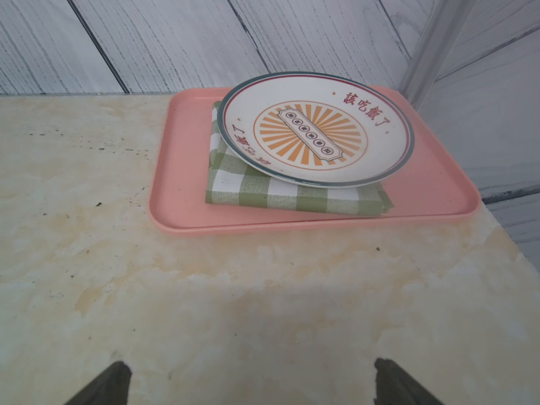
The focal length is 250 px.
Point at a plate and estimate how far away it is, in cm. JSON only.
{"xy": [320, 131], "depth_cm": 25.6}
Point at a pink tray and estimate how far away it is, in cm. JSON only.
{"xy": [431, 192], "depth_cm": 24.4}
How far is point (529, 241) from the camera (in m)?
0.246
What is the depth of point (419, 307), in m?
0.183
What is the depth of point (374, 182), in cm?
20.2
